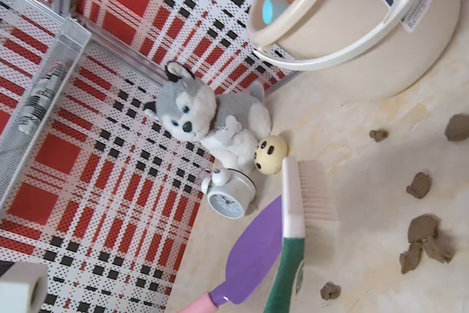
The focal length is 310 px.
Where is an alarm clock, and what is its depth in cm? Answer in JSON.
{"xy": [228, 188], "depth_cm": 54.6}
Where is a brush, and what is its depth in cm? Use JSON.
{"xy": [309, 210], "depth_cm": 16.4}
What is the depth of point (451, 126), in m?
0.318
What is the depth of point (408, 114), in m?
0.377
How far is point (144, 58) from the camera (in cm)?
81.2
